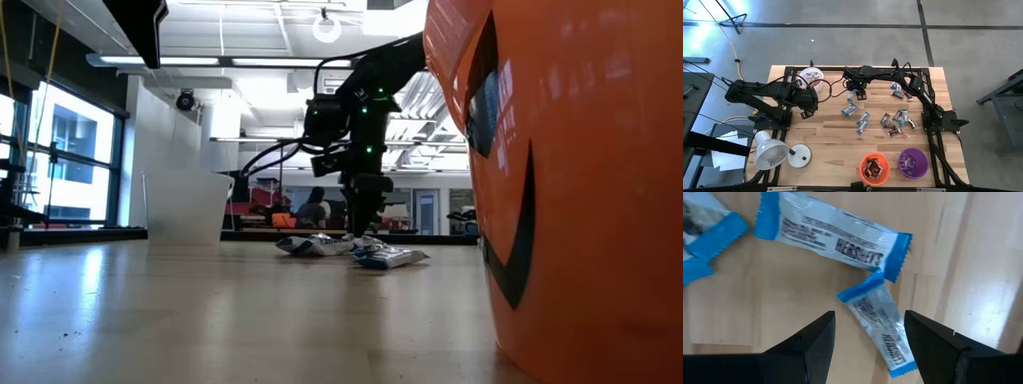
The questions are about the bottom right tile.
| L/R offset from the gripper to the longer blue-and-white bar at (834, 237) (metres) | left by 0.02 |
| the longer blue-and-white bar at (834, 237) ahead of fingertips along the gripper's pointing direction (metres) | 0.01 |
